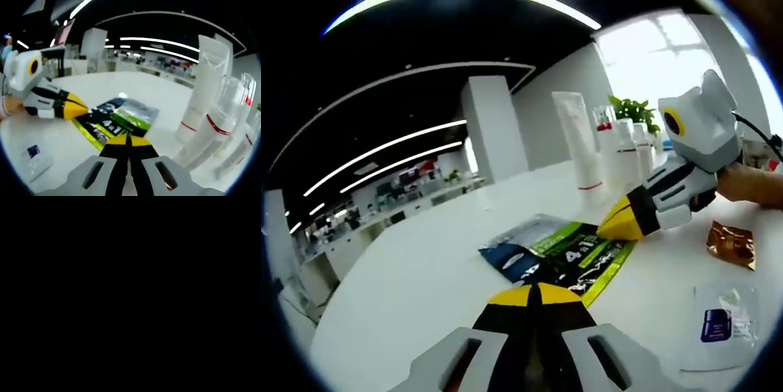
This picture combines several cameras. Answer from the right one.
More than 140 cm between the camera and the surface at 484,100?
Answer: yes
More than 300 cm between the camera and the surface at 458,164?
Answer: yes
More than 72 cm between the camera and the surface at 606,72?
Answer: yes
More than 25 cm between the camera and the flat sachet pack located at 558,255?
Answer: no
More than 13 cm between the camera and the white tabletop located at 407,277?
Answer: yes
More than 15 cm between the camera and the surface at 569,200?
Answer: yes
